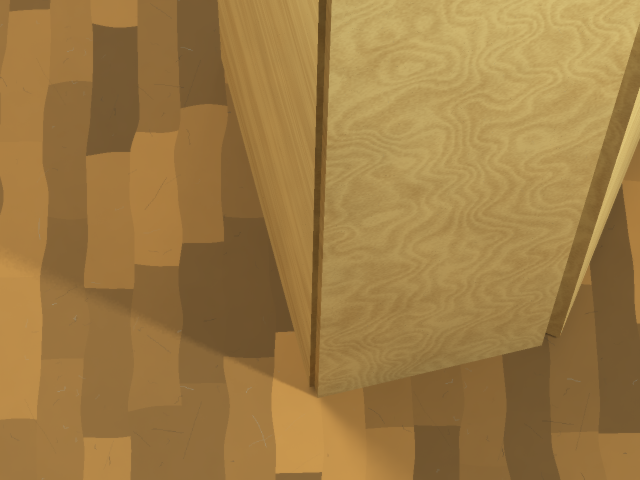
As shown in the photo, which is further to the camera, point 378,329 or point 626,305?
point 626,305

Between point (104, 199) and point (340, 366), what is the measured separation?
0.220 m

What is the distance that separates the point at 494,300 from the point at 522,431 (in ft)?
0.387

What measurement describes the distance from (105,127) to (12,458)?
0.248 m

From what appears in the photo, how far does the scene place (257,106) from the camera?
1.300m

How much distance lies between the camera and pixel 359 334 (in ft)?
4.224

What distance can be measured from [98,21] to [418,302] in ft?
1.216

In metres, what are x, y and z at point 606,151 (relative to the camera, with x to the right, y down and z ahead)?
(0.158, -0.049, 1.143)

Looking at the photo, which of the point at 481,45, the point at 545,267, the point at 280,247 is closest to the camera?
the point at 481,45

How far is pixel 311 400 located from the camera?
1374mm

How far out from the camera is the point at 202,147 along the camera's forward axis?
145.0 centimetres

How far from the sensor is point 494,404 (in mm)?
1374

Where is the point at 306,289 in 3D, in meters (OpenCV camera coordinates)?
(-0.008, 0.030, 1.255)

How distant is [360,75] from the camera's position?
0.978 m

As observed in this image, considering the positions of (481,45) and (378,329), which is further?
(378,329)

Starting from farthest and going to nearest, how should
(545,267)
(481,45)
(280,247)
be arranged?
(280,247) > (545,267) > (481,45)

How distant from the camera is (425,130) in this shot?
3.444 feet

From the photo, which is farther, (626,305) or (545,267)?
(626,305)

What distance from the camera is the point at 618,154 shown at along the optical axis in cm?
114.5

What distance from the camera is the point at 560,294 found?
1.330 metres

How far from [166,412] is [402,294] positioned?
0.212m

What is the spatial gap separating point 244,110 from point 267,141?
0.110m

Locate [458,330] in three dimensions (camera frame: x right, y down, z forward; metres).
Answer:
(0.088, 0.058, 1.326)
